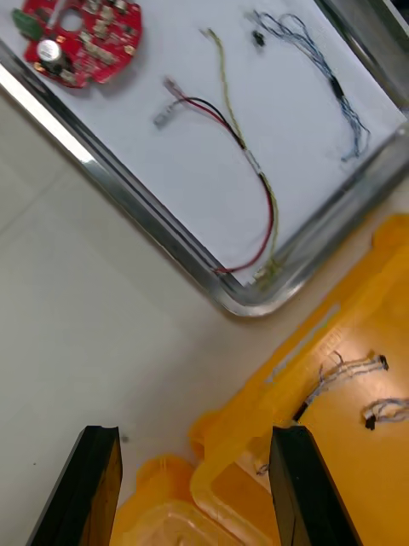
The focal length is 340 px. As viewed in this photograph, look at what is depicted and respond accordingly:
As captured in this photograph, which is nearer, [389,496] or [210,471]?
[210,471]

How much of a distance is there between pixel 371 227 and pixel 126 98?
0.793ft

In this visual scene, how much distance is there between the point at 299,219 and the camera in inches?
11.77

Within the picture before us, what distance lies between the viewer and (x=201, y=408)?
304 millimetres

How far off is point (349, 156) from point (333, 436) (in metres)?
0.26

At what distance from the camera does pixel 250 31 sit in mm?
277

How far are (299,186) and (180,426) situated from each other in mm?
240

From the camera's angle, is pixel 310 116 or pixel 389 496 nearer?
pixel 310 116

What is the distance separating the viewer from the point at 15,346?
0.27m

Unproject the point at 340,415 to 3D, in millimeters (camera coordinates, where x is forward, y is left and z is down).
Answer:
(322, -138, 137)

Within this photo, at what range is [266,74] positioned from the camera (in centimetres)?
28.3

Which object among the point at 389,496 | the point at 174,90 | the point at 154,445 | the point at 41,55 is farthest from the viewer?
the point at 389,496

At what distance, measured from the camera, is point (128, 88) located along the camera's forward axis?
268 millimetres

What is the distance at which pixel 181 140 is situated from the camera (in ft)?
0.91

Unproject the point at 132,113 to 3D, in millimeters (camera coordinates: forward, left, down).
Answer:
(271, 52, -128)

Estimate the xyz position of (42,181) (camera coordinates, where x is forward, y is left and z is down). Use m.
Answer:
(0.265, 0.123, -0.072)

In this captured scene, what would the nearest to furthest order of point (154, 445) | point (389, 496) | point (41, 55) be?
point (41, 55) < point (154, 445) < point (389, 496)

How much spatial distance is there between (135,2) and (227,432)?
1.072ft

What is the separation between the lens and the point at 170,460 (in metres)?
0.30

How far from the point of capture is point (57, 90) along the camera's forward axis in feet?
0.85

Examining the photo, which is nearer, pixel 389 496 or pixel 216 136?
pixel 216 136

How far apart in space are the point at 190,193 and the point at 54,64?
0.14 metres
